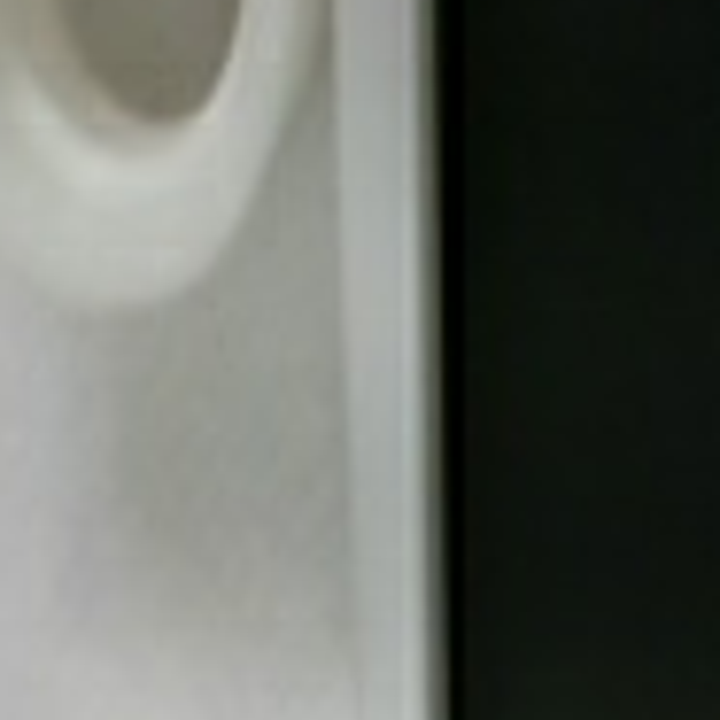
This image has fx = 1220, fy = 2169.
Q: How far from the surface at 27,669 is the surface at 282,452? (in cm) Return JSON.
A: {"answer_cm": 3}
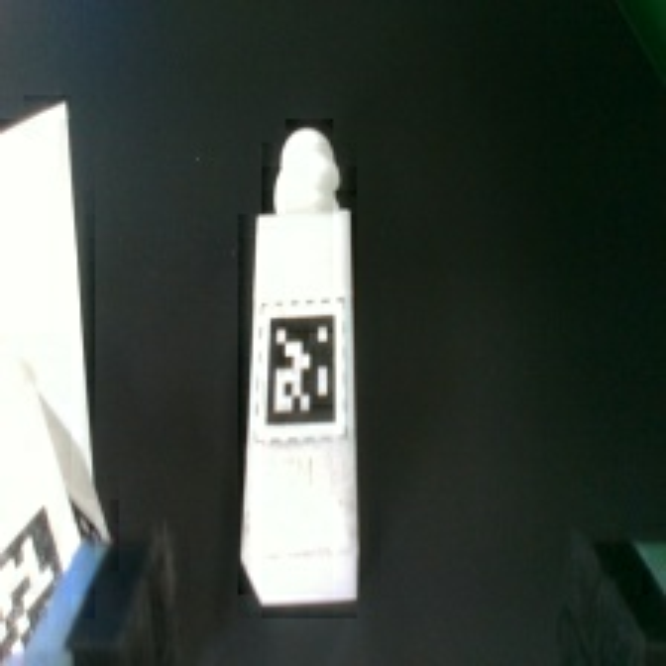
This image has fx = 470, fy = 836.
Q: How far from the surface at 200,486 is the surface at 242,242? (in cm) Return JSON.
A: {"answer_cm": 6}
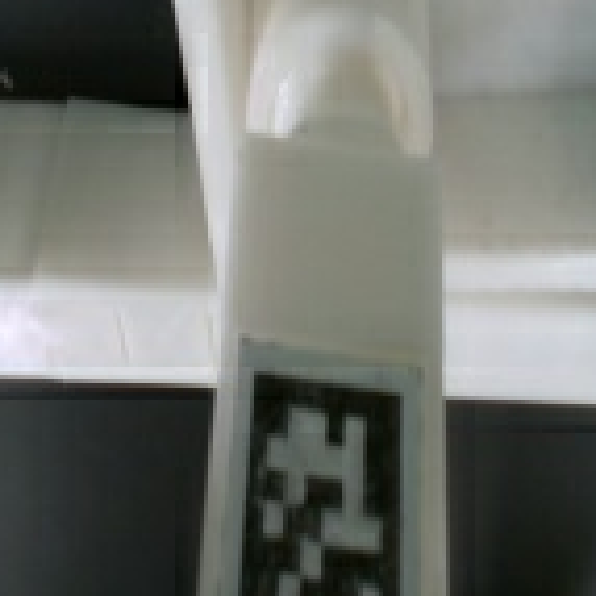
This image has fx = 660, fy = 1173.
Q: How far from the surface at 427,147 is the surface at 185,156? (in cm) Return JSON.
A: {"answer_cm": 6}
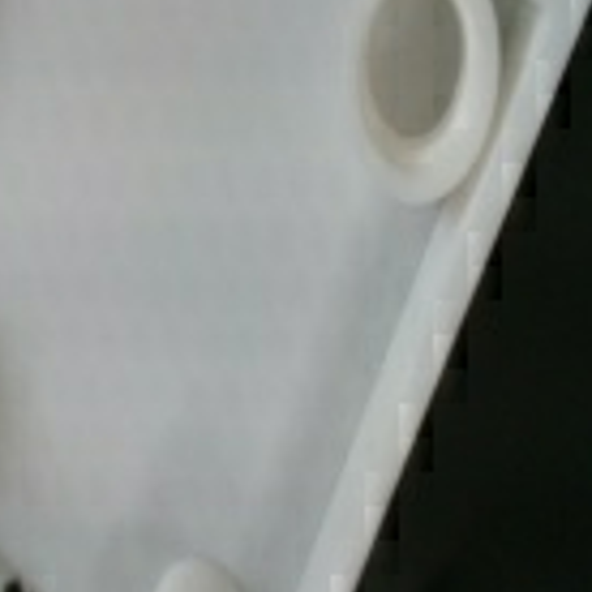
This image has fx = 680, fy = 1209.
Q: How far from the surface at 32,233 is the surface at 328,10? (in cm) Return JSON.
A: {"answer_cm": 9}
